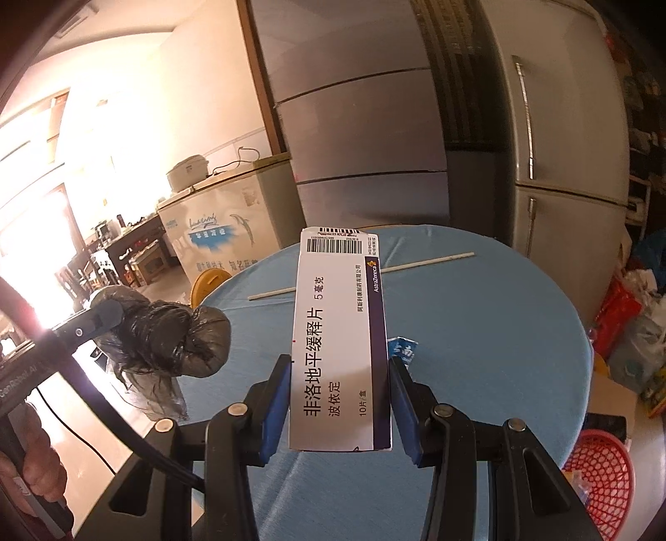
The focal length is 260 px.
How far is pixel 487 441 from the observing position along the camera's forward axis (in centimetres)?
6.4

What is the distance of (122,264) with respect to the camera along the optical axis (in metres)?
1.71

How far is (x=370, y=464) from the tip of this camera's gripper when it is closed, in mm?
212

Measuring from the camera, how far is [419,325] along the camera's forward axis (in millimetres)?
428

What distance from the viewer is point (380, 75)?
1.926 feet

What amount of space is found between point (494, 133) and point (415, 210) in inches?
33.89

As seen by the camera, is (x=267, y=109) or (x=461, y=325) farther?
(x=267, y=109)

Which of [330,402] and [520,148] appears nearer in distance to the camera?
[330,402]

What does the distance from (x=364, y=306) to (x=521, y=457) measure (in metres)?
0.10

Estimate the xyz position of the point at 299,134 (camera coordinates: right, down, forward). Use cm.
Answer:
(-14.0, -58.1, 81.5)

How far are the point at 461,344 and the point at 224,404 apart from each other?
0.40m

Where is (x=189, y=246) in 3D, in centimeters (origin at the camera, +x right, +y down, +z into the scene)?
(-103.2, -31.9, 156.8)

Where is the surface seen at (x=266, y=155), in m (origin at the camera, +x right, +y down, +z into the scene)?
(-0.501, -0.965, 1.595)

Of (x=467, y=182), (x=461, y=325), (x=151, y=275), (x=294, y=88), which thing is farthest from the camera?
(x=151, y=275)

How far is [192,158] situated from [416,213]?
4.793ft

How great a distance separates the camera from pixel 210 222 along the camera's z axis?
134.8 centimetres

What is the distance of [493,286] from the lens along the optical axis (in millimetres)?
461

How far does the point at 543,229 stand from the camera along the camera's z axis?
25.49 inches

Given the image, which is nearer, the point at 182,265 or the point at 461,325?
the point at 461,325

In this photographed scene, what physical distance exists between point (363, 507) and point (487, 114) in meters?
1.64

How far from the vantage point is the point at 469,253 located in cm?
57.7

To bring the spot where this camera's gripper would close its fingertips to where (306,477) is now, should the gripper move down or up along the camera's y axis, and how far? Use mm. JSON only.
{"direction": "down", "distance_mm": 188}

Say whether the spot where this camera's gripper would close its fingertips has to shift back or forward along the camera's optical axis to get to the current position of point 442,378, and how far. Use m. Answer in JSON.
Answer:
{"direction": "forward", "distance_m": 0.202}

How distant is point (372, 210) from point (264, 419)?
2.957 ft

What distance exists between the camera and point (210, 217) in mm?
1328

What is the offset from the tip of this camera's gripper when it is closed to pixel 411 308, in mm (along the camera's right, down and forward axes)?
(136, -6, 339)

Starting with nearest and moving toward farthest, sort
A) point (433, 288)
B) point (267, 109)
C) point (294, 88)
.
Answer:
point (433, 288) → point (294, 88) → point (267, 109)
